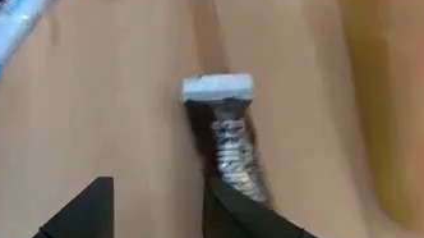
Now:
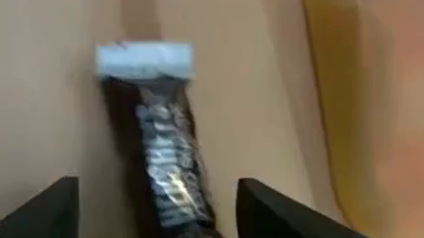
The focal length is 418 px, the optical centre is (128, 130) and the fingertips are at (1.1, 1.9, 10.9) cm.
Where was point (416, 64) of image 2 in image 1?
out of view
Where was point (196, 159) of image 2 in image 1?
[256, 157]
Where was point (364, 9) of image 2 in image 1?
[392, 43]
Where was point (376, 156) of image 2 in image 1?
[404, 156]
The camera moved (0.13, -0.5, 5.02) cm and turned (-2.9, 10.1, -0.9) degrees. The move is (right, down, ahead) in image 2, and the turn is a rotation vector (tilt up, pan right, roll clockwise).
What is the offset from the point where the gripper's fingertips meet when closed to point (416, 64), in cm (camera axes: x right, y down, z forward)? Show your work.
Same point in image 1: out of view, so can't triangulate
Depth by eye ≈ 11.2 cm
Right of the camera ≈ 7.9 cm
Down from the camera ≈ -1.8 cm
Offset = (right, down, depth) - fingertips = (7.9, -1.8, 11.2) - (1.1, 1.9, 10.9) = (6.8, -3.7, 0.3) cm
If I closed now, would that point be between the fingertips? no
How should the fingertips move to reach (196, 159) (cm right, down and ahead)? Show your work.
Same point in image 1: (256, 157)
Lens distortion: small, but the parallax is too slight for a reliable depth
Depth by eye ≈ 12.1 cm
Right of the camera = (x - centre x) * depth / focal length = (196 - 128) * 12.1 / 418 = 2.0 cm
Down from the camera = (y - centre y) * depth / focal length = (159 - 130) * 12.1 / 418 = 0.8 cm
Offset = (right, down, depth) - fingertips = (2.0, 0.8, 12.1) - (1.1, 1.9, 10.9) = (0.9, -1.1, 1.2) cm
If I closed now, would that point be between the fingertips? maybe
